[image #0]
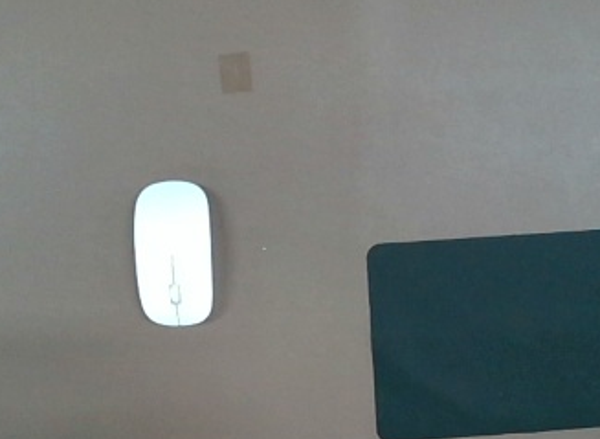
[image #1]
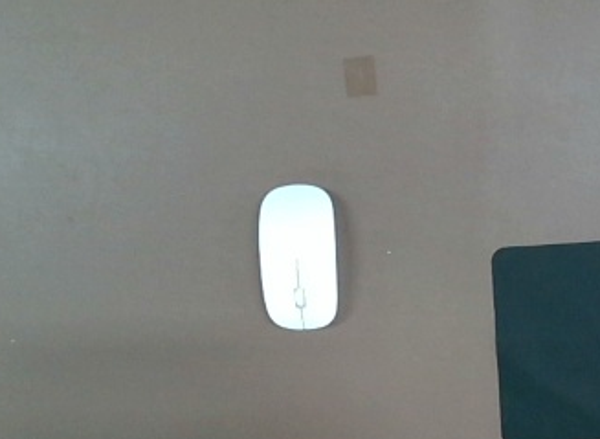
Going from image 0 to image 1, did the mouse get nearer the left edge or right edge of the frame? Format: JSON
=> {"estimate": "right edge"}
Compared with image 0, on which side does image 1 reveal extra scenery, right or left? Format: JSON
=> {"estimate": "left"}
